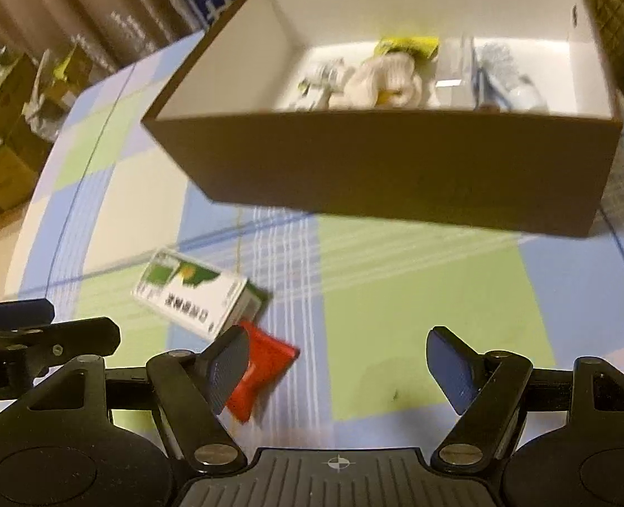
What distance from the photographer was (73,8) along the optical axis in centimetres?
131.3

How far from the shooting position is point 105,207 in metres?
0.482

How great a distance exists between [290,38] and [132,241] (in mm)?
311

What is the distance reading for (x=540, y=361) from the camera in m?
0.228

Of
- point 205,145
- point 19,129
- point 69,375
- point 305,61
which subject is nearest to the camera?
point 69,375

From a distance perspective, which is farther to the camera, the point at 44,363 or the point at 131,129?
the point at 131,129

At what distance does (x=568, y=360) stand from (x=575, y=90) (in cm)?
25.2

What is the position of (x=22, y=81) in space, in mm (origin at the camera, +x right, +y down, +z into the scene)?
(-1005, -568, 1085)

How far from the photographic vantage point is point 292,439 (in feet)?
0.867

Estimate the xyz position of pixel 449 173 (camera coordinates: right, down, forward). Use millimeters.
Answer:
(84, -49, 245)

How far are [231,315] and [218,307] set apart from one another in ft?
0.042

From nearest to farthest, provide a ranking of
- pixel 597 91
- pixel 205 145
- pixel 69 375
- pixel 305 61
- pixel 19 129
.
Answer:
pixel 69 375 < pixel 597 91 < pixel 205 145 < pixel 305 61 < pixel 19 129

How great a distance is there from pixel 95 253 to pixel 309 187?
29.0 centimetres

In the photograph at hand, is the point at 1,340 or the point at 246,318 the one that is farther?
the point at 246,318

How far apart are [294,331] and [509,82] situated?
0.281 metres

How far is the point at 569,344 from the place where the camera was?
0.737 ft

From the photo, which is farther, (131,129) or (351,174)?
(131,129)

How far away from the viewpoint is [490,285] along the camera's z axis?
267mm

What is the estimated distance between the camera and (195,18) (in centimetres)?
45.1

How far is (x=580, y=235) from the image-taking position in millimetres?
251

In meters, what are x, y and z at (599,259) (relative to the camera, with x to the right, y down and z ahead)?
(0.199, 0.006, 0.241)

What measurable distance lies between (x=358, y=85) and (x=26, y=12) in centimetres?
182.0

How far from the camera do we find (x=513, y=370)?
0.269 ft
